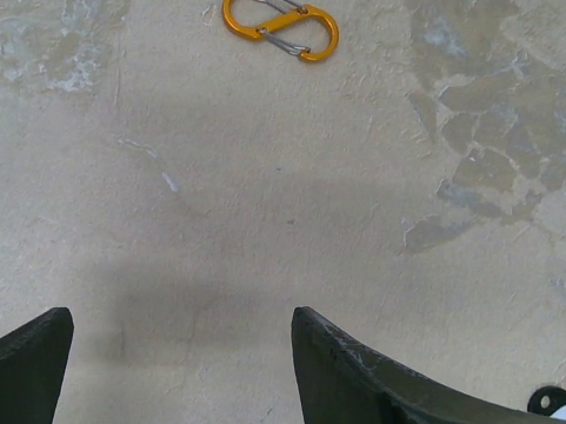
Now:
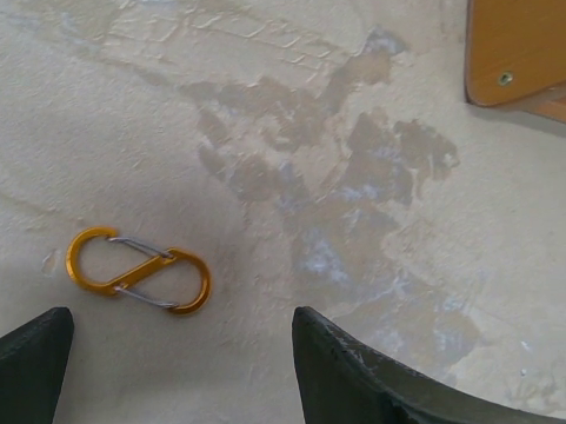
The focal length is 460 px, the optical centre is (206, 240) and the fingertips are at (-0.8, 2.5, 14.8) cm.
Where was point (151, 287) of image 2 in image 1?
[288, 36]
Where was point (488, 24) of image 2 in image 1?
out of view
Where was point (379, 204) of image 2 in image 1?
out of view
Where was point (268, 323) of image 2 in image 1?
[387, 83]
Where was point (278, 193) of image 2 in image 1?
out of view
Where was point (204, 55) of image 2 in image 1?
out of view
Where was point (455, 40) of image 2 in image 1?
out of view
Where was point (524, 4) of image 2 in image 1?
out of view
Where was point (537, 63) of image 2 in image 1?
out of view
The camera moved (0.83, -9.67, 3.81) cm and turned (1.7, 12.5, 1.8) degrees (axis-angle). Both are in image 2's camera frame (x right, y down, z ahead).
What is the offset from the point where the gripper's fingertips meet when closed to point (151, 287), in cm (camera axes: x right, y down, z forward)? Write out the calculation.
Same point in image 1: (288, 36)
Lens distortion: small
Corrected for the turn = (288, 36) rotated by (-1.7, -12.5, -1.8) degrees = (180, 54)
Disparity in y = 54 - 287 = -233 px
Pixels from centre = 54 - 240 = -186 px
Depth = (focal length × move down - pixels from centre × move ahead) / disparity = (460 × (-9.67) - (-186) × 3.81) / (-233) = (-4448.2 - (-708.66)) / (-233) = -3739.54 / (-233) = 16.0 cm
Right of the camera = (x - centre x) × depth / focal length = (151 - 206) × 16.0 / 460 = -1.9 cm
Down from the camera = (y - centre y) × depth / focal length = (287 - 240) × 16.0 / 460 = 1.6 cm
Offset = (right, down, depth) - fingertips = (-1.9, 1.6, 16.0) - (-0.8, 2.5, 14.8) = (-1.1, -0.9, 1.2) cm
If I closed now, would that point be between the fingertips? maybe
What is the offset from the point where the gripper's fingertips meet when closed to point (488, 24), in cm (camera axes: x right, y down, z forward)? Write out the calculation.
Same point in image 1: out of view, so can't triangulate
Depth ≈ 20.6 cm
Right of the camera ≈ 12.9 cm
Down from the camera ≈ -9.9 cm
Offset = (right, down, depth) - fingertips = (12.9, -9.9, 20.6) - (-0.8, 2.5, 14.8) = (13.7, -12.4, 5.8) cm
If I closed now, would that point be between the fingertips? no
